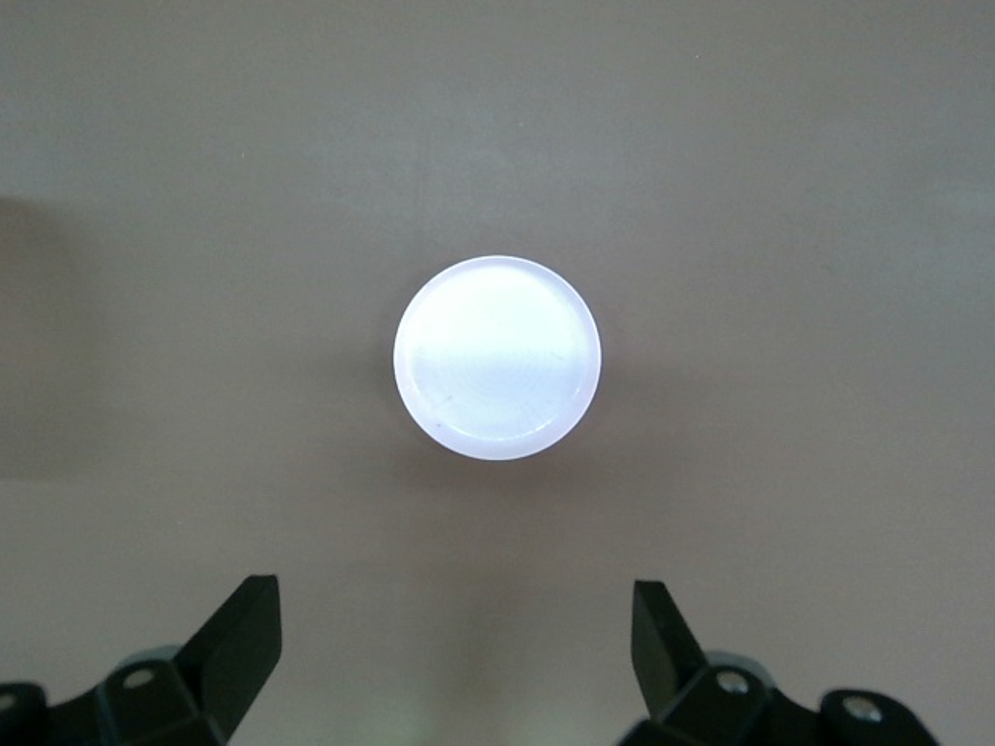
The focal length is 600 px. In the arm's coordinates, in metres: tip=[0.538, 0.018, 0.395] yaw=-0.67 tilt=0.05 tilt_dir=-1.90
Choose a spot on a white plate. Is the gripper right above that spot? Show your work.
White plate: pixel (495, 345)
Going straight down, the gripper lands at: (478, 370)
Offset right in the image ≈ 0.016 m
Offset up in the image ≈ 0.023 m
Image right, in the arm's axes = (cos(yaw), sin(yaw)) = (cos(-0.67), sin(-0.67)) = (0.784, -0.621)
Image up, in the arm's axes = (-sin(yaw), cos(yaw)) = (0.621, 0.784)
Move = offset right · image right + offset up · image up = 0.016 · (0.784, -0.621) + 0.023 · (0.621, 0.784) = (0.027, 0.008) m
Target = tip + move = (0.538, 0.018) + (0.027, 0.008) = (0.565, 0.026) m
Length of the move = √(0.027² + 0.008²) = 0.028 m
Lined up (within 0.02 m)? 0.028 ≥ 0.02, so no
